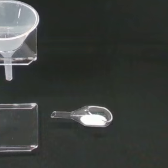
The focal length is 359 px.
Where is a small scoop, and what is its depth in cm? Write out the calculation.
Location: (86, 116)
Endpoints: (51, 114), (112, 117)
Apparent size = sqrt((112 - 51)**2 + (117 - 114)**2) = 61 px
True size ~ 10.6 cm
Depth = focal length * true size / apparent size = 359 * 10.6 / 61 = 62.4 cm
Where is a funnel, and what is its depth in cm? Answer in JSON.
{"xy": [5, 26], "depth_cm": 51.2}
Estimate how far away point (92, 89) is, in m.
0.690
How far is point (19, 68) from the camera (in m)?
0.730
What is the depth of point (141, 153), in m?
0.583
